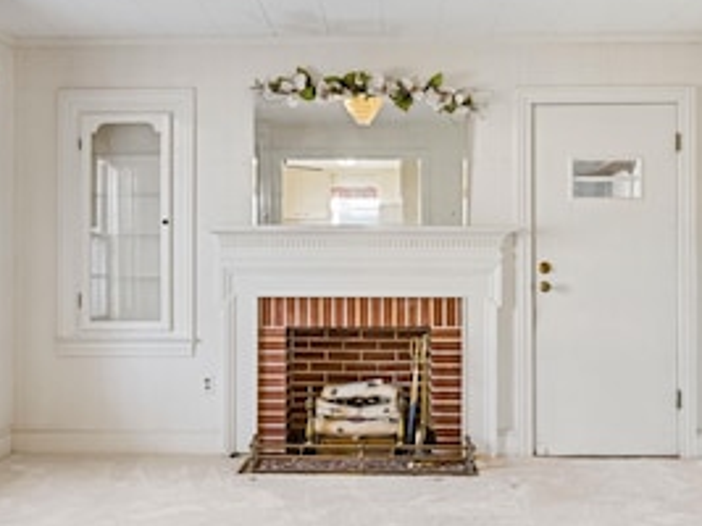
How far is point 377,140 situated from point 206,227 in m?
1.09

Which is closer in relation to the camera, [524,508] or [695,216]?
[524,508]

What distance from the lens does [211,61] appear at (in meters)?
4.95

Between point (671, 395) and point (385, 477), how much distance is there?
1737mm

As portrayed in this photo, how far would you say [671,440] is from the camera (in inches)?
192

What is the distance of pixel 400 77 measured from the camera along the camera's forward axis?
4935 millimetres

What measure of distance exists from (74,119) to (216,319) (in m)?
1.40

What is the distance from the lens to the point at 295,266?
15.9 ft

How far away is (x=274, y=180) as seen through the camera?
4.99 m

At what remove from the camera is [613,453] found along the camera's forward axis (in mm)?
4854

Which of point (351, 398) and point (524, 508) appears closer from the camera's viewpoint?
point (524, 508)

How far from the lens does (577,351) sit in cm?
489

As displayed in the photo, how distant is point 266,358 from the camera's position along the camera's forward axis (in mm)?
4912

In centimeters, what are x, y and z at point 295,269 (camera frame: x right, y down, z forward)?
(-31, 4, 485)

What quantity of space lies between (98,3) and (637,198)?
3.04 m

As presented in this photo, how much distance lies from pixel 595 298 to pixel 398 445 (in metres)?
1.37

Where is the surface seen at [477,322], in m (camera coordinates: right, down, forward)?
(0.70, 0.33, 4.86)

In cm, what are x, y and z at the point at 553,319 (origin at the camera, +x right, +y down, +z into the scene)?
(113, 32, 490)

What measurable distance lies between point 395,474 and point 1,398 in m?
2.21

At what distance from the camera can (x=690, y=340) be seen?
488 centimetres
